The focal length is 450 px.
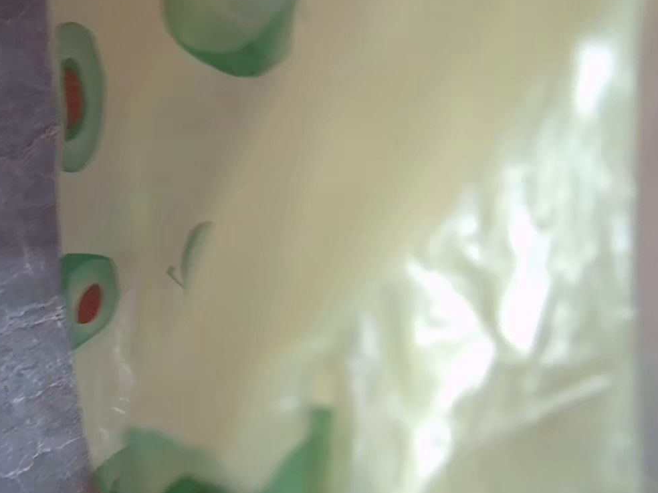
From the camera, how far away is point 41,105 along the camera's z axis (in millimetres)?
210

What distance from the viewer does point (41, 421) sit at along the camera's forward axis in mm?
200

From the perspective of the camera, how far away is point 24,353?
0.199m

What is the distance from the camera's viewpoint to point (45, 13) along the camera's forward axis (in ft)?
0.700

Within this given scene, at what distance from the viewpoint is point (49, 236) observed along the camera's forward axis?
207 millimetres

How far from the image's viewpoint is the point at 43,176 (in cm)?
20.8

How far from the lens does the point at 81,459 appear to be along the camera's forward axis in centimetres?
20.6
